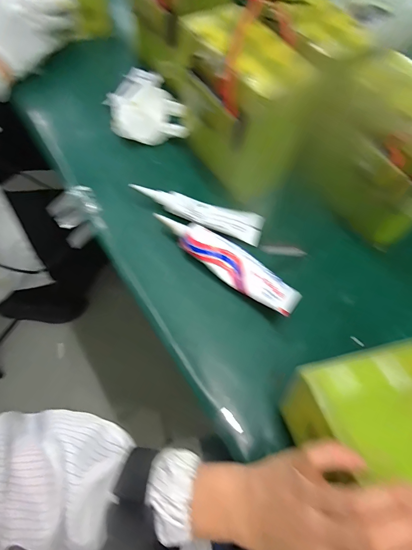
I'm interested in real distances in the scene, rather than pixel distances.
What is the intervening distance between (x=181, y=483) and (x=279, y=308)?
0.177m

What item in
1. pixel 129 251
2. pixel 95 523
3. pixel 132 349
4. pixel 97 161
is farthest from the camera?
pixel 132 349

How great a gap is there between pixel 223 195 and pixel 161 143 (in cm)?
11.5

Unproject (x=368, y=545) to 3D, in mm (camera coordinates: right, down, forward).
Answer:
(86, 144, 176)

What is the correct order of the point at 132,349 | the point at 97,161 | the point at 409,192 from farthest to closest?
the point at 132,349 > the point at 97,161 > the point at 409,192

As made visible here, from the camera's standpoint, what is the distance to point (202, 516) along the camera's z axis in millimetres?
236

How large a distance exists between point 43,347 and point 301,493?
3.374 ft

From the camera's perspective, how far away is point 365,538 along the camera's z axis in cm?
17.7

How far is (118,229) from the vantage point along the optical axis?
40.4cm

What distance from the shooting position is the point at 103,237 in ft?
1.303

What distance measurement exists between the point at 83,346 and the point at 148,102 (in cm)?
88.0

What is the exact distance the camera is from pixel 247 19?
321mm

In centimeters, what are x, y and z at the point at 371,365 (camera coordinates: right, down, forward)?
(13.0, 7.1, 26.1)

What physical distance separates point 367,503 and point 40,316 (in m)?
1.045

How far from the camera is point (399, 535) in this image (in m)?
0.174

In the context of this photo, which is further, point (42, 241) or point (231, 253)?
point (42, 241)

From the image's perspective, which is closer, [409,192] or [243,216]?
[409,192]

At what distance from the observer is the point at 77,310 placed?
1.072 m

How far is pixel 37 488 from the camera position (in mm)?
235

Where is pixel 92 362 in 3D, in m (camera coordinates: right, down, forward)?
(-0.383, 0.295, 1.115)

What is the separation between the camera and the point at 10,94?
1.619ft

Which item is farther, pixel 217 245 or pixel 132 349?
pixel 132 349

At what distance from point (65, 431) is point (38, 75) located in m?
0.520
